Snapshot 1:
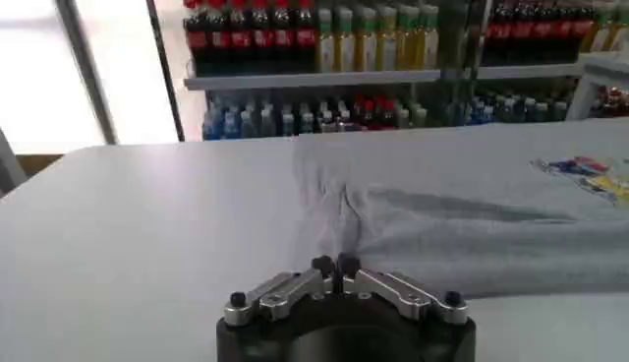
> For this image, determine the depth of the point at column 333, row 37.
Maybe 109 cm.
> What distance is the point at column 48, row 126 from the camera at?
Looks like 181 cm.
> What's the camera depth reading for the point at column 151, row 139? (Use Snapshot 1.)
The depth is 187 cm.
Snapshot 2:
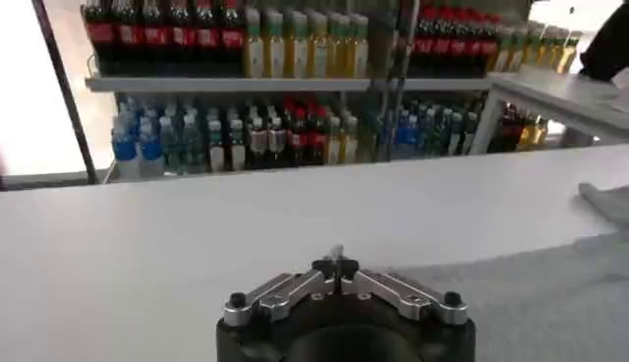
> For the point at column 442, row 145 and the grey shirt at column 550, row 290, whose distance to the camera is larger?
The point at column 442, row 145 is further.
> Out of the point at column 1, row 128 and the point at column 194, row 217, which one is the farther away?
The point at column 1, row 128 sits farther back.
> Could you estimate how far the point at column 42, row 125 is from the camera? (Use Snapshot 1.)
The camera is 181 cm from the point at column 42, row 125.
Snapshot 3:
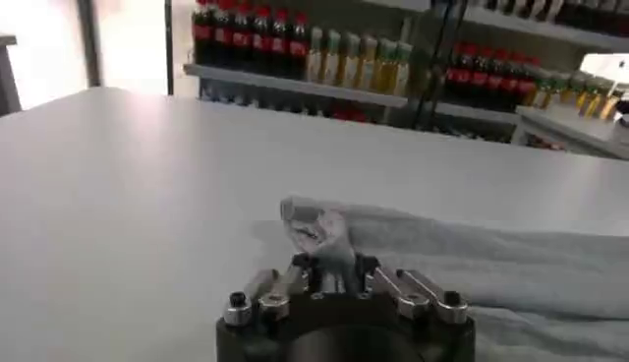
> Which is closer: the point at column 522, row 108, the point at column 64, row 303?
The point at column 64, row 303 is the nearer one.
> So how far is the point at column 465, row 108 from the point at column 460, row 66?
Around 16 cm.
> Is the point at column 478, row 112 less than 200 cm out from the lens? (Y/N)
Y
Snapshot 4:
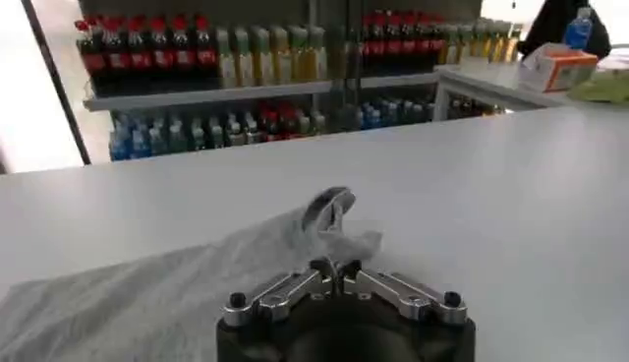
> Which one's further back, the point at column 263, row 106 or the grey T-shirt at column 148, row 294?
The point at column 263, row 106 sits farther back.
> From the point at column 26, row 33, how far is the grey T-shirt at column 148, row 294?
I get 183 cm.
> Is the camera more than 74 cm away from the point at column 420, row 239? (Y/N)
N
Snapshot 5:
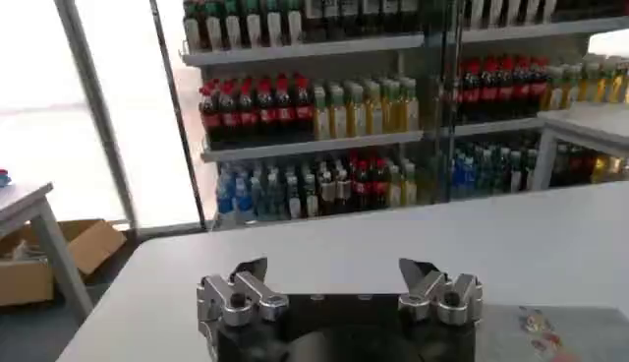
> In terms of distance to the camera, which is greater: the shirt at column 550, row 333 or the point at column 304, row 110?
The farther one is the point at column 304, row 110.
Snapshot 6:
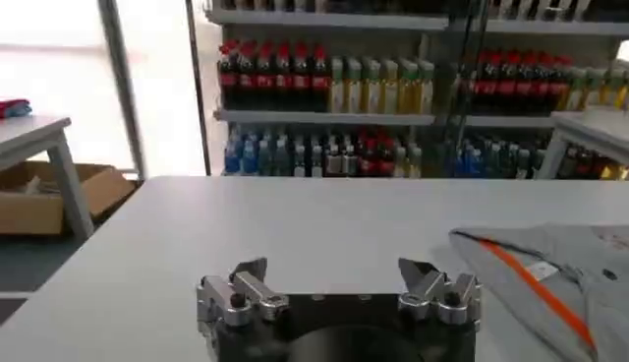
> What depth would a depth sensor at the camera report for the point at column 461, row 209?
I'd say 52 cm.
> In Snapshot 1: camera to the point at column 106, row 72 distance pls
Around 167 cm.
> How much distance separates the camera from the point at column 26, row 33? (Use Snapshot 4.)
The depth is 146 cm.
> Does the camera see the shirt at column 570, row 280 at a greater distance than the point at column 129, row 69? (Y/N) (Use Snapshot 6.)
N
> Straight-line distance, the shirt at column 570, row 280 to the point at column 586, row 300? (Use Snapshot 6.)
3 cm
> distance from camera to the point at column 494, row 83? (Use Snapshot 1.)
127 cm, roughly.
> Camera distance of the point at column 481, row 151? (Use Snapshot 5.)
The point at column 481, row 151 sits about 143 cm away.
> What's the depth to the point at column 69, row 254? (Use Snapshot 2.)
Depth: 26 cm.
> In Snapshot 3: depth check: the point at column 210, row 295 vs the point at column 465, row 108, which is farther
The more distant is the point at column 465, row 108.
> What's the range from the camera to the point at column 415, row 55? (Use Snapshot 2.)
About 120 cm from the camera.
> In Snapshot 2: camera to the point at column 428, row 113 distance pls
Looks like 133 cm.
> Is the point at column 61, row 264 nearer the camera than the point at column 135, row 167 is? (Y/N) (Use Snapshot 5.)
Y
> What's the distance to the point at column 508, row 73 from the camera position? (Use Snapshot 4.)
Around 115 cm.
